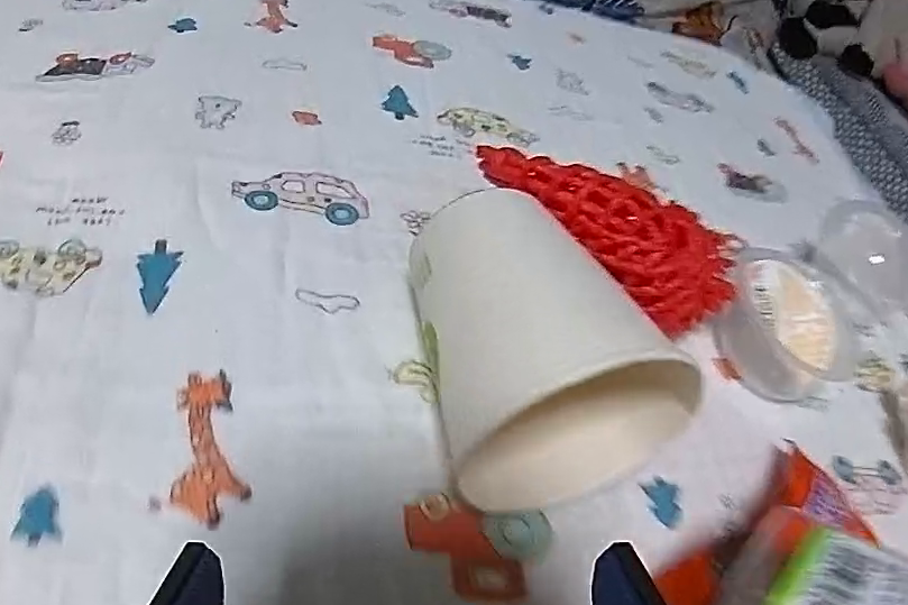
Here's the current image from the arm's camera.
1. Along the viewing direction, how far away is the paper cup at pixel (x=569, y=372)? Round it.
Roughly 16 cm from the viewpoint.
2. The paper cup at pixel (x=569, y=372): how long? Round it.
Maybe 10 cm.
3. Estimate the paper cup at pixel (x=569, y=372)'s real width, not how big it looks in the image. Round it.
I'd estimate 6 cm.
